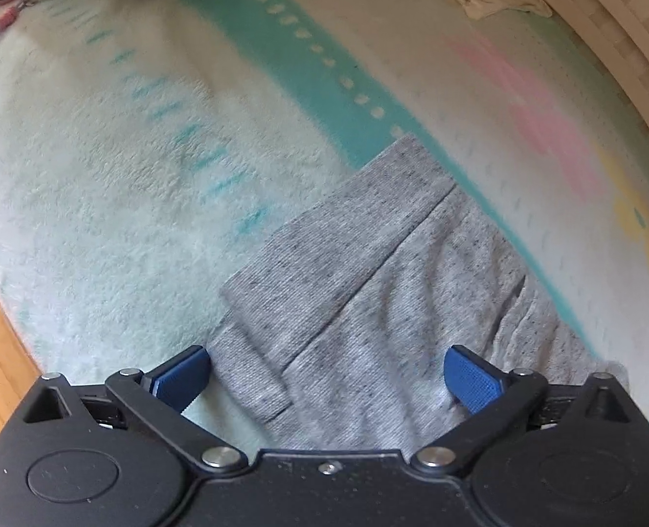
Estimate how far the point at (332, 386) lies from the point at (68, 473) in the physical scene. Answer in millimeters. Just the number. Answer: 126
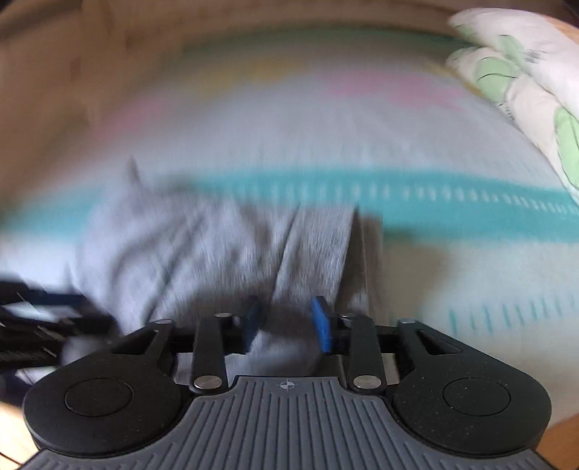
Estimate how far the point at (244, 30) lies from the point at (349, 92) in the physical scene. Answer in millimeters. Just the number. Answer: 834
